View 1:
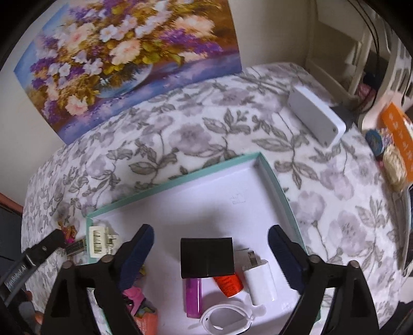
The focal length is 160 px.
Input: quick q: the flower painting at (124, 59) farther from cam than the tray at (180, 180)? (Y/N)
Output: Y
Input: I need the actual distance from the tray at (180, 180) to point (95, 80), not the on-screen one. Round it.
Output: approx 35 centimeters
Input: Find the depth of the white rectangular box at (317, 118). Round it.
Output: The white rectangular box at (317, 118) sits about 19 centimeters away.
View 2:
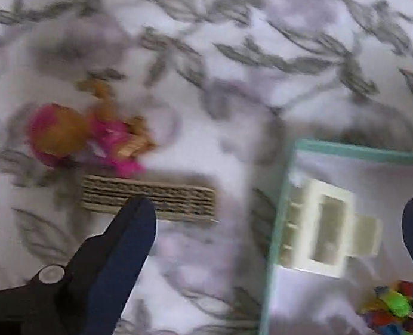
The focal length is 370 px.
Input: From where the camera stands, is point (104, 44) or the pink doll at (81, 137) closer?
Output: It's the pink doll at (81, 137).
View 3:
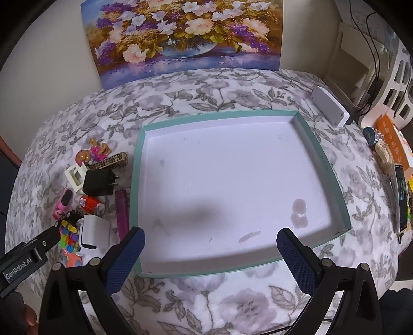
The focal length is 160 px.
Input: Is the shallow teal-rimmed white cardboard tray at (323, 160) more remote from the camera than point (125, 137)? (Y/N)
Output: N
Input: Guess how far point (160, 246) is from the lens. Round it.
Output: Close to 19 centimeters.
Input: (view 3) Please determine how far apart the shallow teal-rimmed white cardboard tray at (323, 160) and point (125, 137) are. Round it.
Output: My estimate is 37 centimeters.
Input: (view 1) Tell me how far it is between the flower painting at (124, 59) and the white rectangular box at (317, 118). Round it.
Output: Looks like 40 centimeters.
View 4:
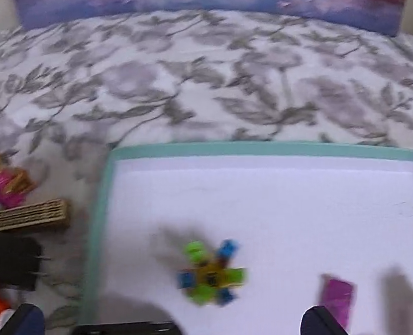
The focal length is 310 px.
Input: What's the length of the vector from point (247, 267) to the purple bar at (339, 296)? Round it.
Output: I get 7 centimeters.
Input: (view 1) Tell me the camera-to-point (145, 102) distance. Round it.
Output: 34 centimeters from the camera.
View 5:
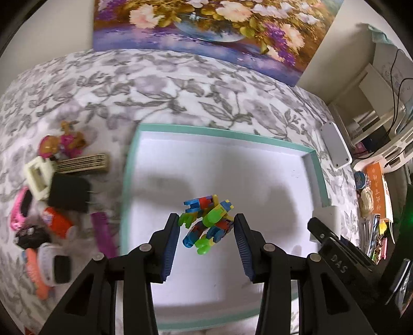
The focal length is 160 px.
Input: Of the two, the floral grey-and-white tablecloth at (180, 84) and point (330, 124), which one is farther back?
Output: I'd go with point (330, 124).
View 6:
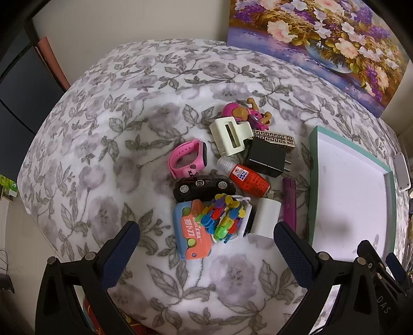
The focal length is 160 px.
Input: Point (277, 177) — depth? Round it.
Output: Point (277, 177) sits about 21 centimeters away.
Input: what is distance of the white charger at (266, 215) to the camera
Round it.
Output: Somewhere near 16 centimeters.
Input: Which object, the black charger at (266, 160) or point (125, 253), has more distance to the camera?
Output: It's the black charger at (266, 160).
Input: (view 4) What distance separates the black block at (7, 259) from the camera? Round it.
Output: 18 centimeters or so.
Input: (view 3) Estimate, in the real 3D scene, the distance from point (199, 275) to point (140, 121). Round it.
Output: Roughly 30 centimeters.
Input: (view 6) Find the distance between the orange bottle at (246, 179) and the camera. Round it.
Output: That's 20 centimeters.
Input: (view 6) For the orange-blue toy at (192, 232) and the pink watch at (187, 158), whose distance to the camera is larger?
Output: The pink watch is further away.
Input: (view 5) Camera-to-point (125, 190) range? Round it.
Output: I'd estimate 14 centimeters.
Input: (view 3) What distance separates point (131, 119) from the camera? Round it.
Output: 30 centimeters or so.
